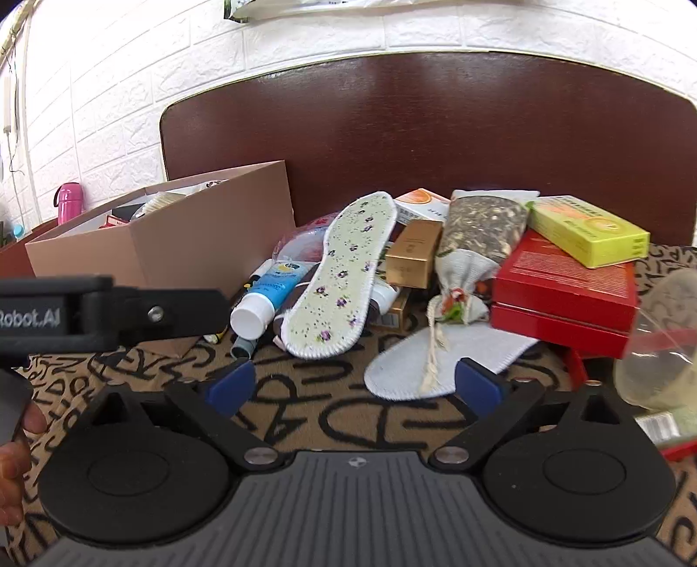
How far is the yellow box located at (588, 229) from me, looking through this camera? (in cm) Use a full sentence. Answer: The distance between the lens and the yellow box located at (588, 229) is 19 cm.
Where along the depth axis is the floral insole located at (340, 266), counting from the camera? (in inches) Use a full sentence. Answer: Along the camera's viewing axis, the floral insole located at (340, 266) is 10 in out.
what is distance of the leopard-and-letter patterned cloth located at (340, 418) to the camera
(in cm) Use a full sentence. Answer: From the viewpoint of this photo, the leopard-and-letter patterned cloth located at (340, 418) is 18 cm away.
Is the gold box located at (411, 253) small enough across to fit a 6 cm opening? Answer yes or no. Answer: Yes.
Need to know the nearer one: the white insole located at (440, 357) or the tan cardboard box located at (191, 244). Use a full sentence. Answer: From the camera's viewpoint, the closer of the white insole located at (440, 357) and the tan cardboard box located at (191, 244) is the white insole.
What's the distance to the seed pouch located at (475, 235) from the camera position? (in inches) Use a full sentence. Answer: In camera coordinates, the seed pouch located at (475, 235) has a depth of 9 in.
